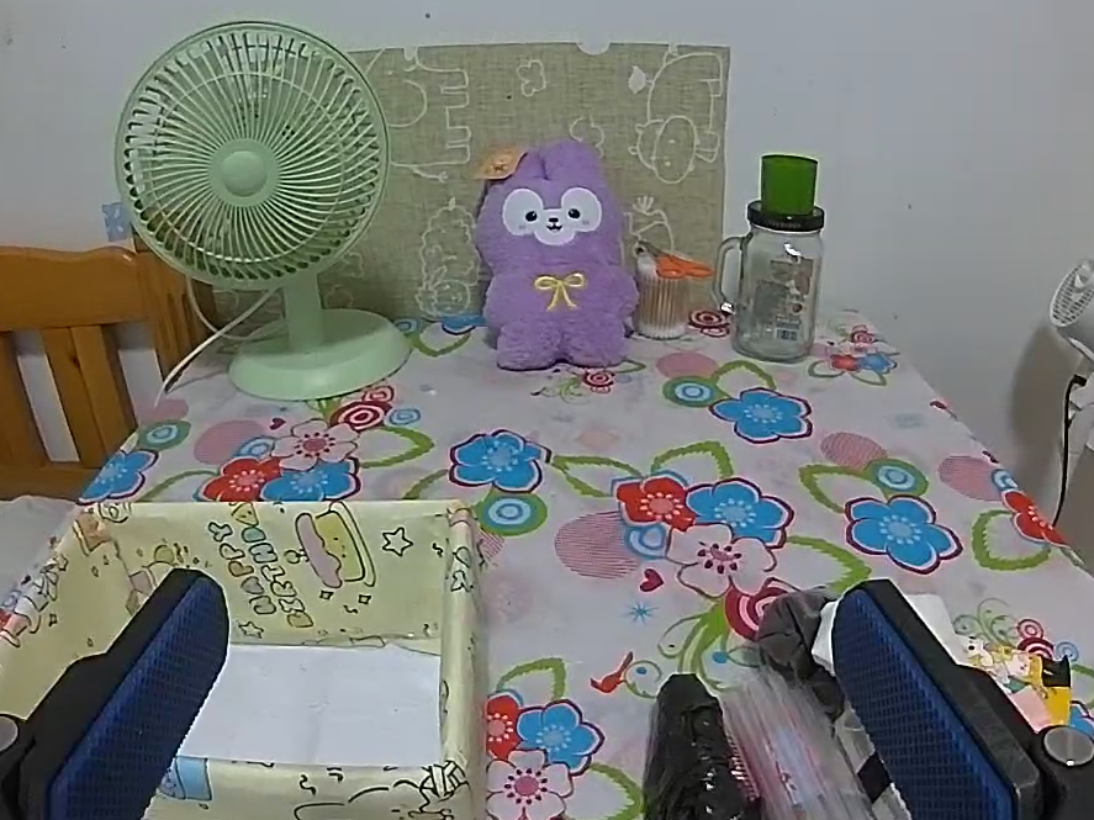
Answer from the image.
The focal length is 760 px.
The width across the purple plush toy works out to thirteen centimetres.
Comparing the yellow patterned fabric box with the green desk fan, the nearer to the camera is the yellow patterned fabric box.
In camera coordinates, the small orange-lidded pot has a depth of seventy-two centimetres.
